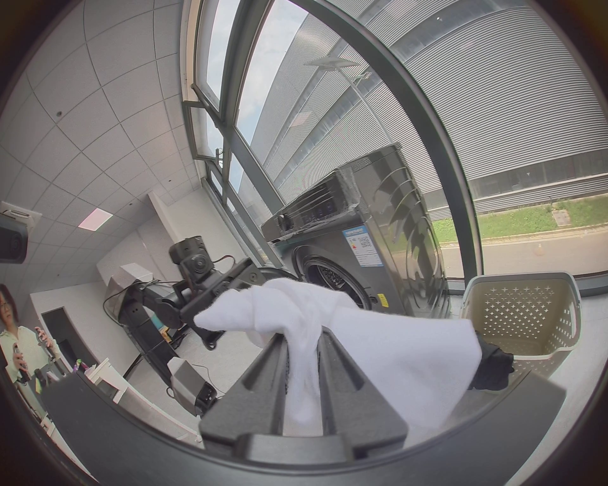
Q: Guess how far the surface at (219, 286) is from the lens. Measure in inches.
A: 6.7 inches
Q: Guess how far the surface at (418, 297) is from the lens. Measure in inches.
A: 15.5 inches
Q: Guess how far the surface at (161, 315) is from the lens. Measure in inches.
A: 8.5 inches
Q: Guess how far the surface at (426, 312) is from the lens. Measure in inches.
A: 16.4 inches
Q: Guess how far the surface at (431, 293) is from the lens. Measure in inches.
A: 17.3 inches
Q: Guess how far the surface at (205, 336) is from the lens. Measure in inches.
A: 5.9 inches
